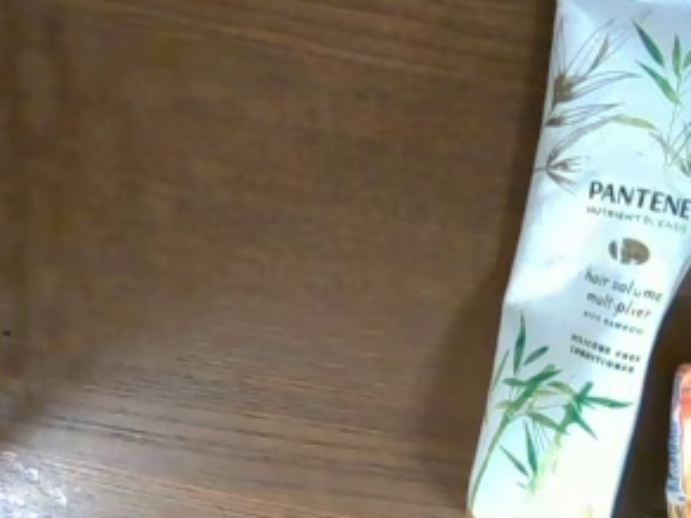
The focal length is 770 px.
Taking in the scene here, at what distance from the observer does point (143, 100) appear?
11.25 inches

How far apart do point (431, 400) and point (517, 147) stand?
0.100 meters

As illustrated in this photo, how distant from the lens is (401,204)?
10.91 inches

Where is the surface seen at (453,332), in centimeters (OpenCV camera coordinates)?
(4.0, 2.7, 28.5)

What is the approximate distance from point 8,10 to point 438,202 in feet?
0.564

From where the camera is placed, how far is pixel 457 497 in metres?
0.300

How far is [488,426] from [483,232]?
2.69 inches

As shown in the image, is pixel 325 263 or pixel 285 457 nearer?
pixel 325 263

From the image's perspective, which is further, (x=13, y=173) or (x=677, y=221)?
(x=13, y=173)

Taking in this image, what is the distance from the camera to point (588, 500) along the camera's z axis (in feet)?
0.800

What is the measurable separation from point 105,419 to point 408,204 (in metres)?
0.155

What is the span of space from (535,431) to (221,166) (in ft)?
0.478

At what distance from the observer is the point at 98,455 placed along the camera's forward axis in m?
0.325

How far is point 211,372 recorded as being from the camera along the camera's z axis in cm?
30.6

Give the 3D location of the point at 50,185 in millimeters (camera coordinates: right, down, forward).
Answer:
(-112, -28, 300)

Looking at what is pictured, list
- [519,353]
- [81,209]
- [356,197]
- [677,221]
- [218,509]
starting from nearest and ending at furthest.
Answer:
[677,221] < [519,353] < [356,197] < [81,209] < [218,509]

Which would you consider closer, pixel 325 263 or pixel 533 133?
pixel 533 133

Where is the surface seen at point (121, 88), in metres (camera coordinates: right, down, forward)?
(-0.081, -0.062, 0.286)

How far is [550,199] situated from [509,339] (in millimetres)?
50

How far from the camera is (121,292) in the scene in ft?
1.002

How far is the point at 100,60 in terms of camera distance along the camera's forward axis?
285 millimetres

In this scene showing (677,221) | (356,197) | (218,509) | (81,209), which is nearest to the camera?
(677,221)

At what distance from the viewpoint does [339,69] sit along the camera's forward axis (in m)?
0.270
